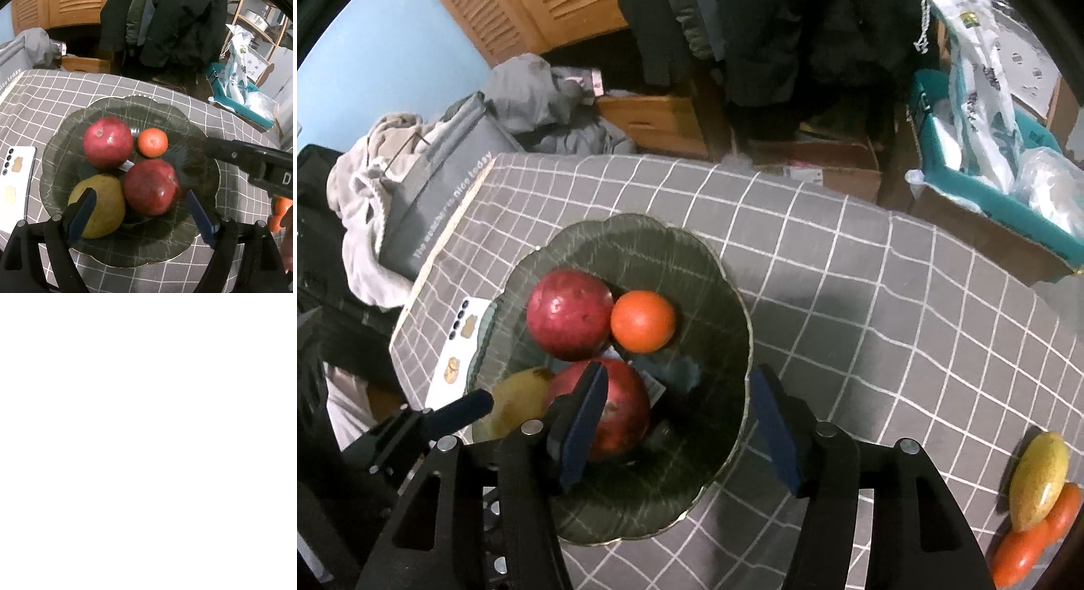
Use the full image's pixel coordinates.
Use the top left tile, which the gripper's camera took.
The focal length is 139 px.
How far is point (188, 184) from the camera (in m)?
0.197
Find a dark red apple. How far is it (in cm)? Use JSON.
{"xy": [150, 186], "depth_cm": 13.7}
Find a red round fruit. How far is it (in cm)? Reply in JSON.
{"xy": [108, 142], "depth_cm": 16.8}
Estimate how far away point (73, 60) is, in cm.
57.7
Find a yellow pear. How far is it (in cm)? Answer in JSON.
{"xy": [106, 214], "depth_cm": 12.9}
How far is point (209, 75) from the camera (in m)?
0.454
